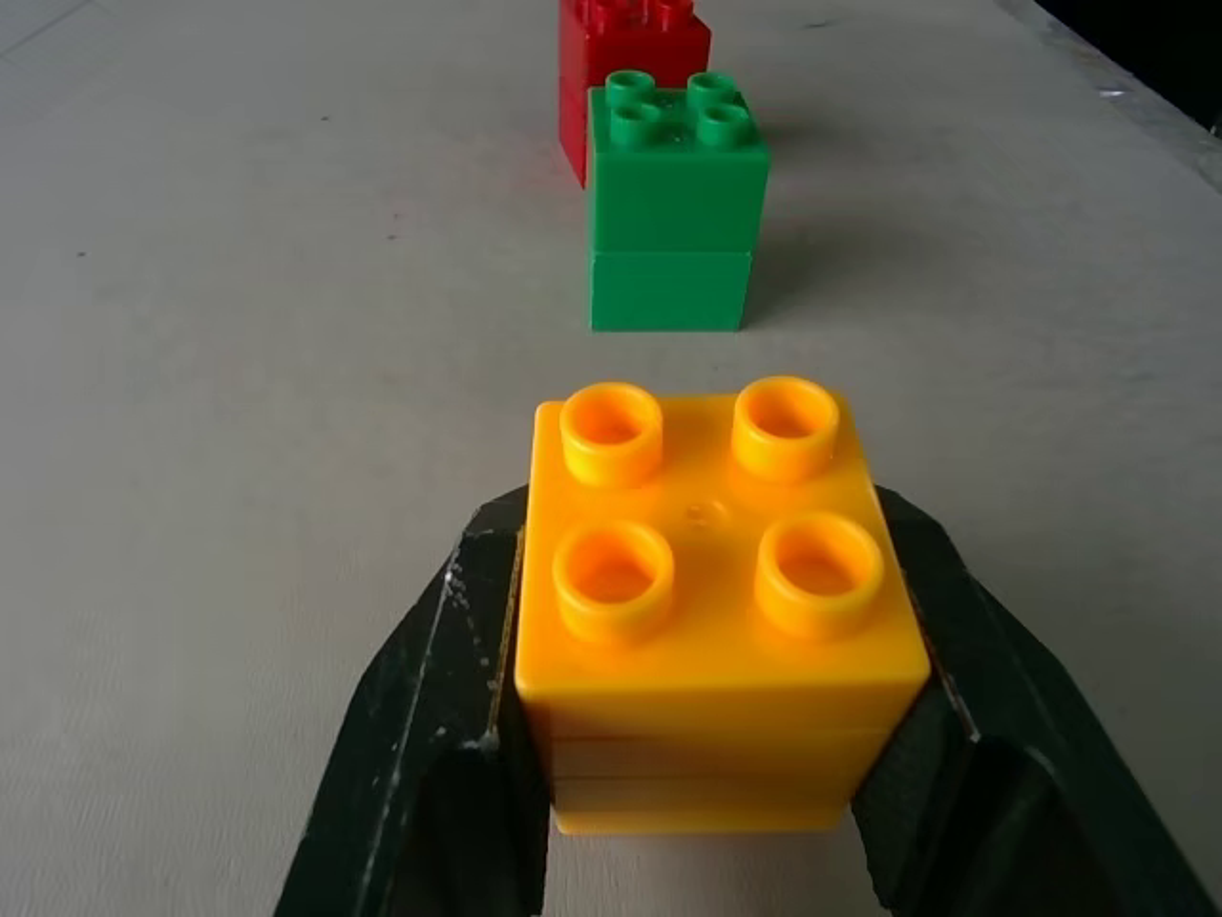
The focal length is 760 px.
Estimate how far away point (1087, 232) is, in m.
0.183
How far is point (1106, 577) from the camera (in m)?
0.111
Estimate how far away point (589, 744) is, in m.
0.065
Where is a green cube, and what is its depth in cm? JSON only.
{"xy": [676, 153], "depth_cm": 13.3}
